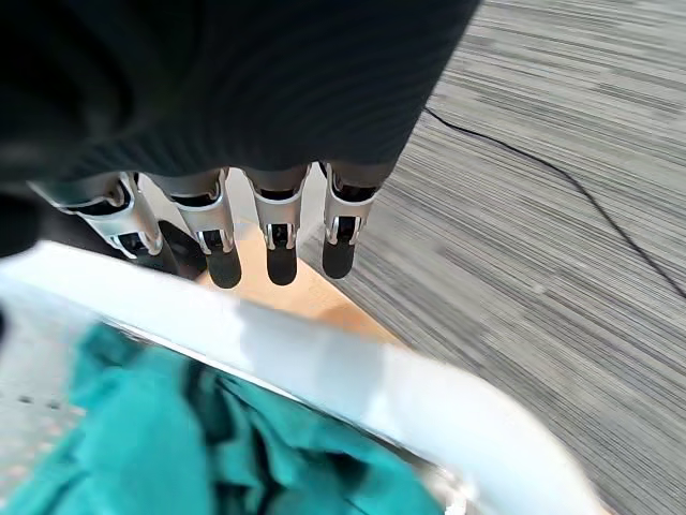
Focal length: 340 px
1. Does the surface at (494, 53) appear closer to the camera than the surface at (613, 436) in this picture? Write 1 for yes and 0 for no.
0
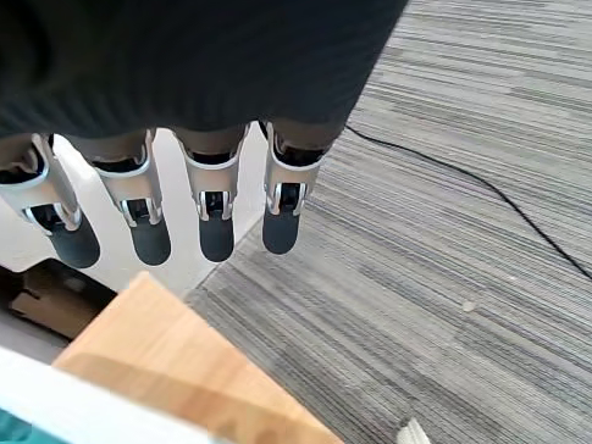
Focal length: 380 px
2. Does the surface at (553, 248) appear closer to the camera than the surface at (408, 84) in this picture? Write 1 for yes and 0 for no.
1
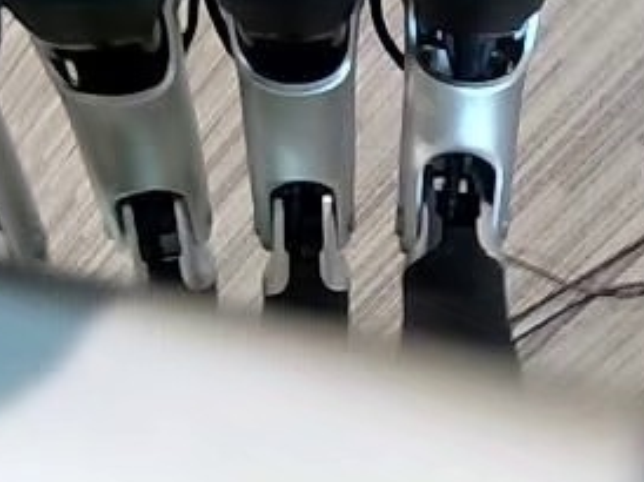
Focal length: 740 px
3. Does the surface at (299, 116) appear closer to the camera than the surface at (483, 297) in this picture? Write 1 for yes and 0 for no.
0
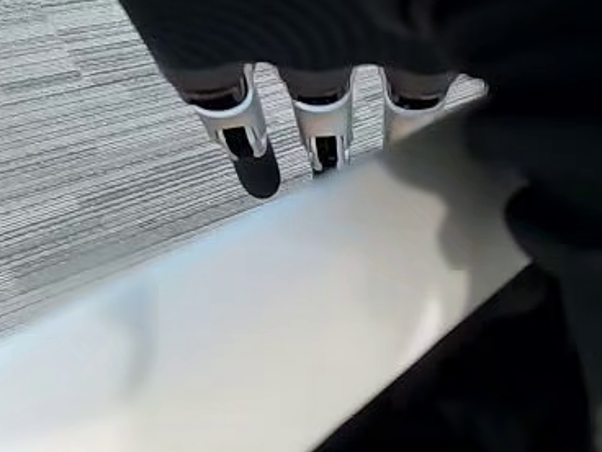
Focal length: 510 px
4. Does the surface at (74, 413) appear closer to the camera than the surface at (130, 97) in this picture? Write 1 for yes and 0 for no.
1
